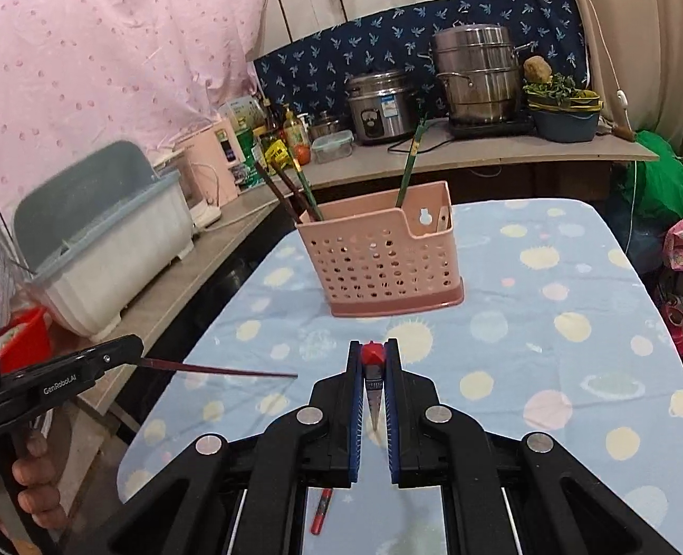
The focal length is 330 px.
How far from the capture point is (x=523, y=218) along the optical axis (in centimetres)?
51.6

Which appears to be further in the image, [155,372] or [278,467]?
[155,372]

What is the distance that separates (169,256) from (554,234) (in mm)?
741

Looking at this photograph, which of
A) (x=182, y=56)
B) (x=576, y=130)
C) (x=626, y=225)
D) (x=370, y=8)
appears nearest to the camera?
(x=576, y=130)

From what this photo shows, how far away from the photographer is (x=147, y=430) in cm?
37.9

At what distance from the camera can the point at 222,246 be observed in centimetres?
65.9

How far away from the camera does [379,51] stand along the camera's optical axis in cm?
110.5

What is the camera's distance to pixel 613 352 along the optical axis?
0.251 metres

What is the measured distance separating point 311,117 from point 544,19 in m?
1.134

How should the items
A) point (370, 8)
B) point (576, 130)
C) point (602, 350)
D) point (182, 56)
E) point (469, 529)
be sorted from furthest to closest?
1. point (370, 8)
2. point (182, 56)
3. point (576, 130)
4. point (602, 350)
5. point (469, 529)

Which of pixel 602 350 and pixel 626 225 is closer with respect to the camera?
pixel 602 350

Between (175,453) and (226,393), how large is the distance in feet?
0.370

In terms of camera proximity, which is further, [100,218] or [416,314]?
[100,218]

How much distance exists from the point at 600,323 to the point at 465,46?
33.81 inches

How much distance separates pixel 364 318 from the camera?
0.439 m

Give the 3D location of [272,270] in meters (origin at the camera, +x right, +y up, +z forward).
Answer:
(-0.136, 0.013, 0.641)

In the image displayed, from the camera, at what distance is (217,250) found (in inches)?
25.62

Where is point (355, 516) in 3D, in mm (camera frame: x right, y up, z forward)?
(6, -207, 229)

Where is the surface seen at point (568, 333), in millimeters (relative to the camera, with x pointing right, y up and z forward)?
(251, -65, 297)

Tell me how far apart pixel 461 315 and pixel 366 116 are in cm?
89.2

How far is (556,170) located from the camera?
76.9cm

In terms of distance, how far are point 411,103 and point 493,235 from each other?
76.5 cm

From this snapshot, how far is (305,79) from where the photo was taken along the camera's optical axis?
4.205ft
